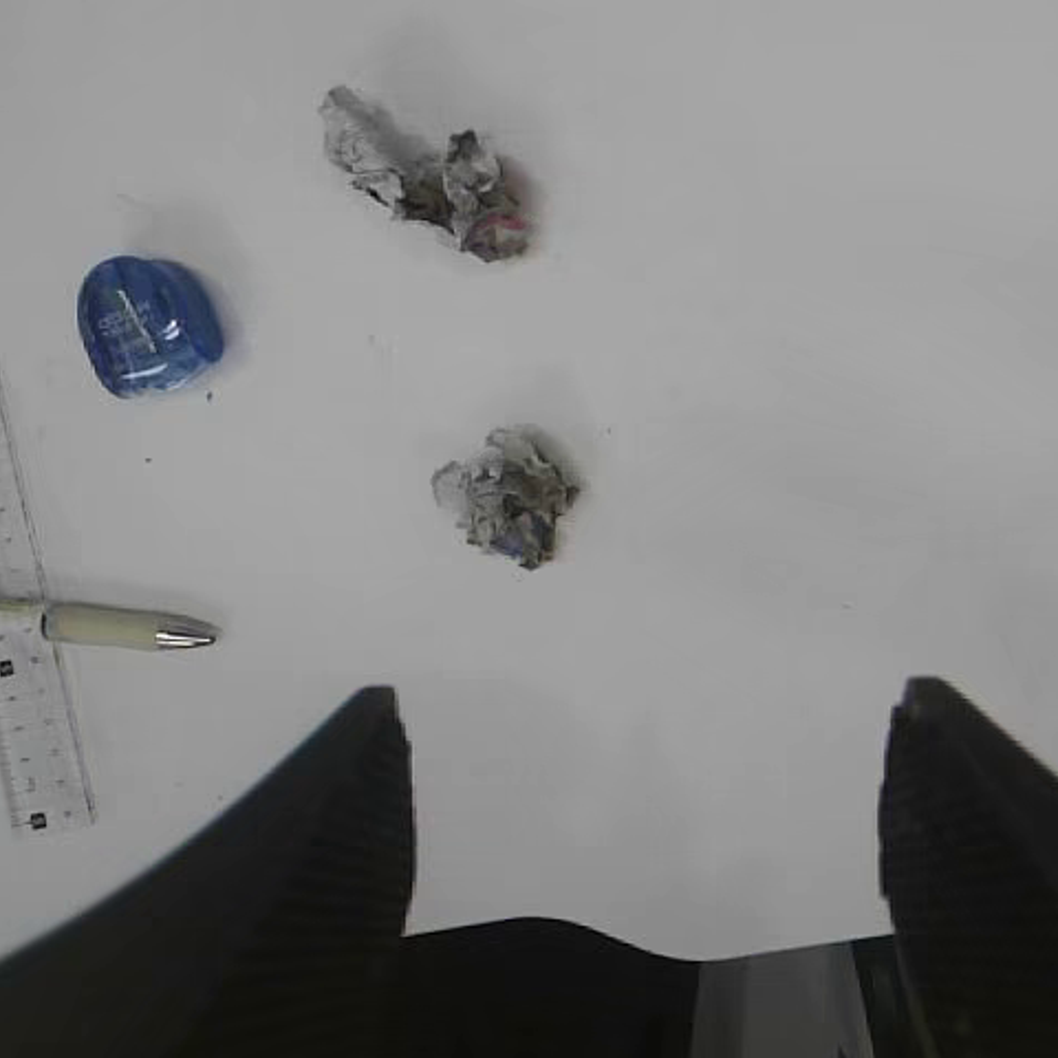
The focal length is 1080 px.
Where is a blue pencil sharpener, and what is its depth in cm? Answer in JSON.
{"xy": [148, 325], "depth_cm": 32.7}
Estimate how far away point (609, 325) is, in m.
0.327
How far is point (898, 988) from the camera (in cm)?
34.3
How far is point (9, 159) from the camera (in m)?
0.346
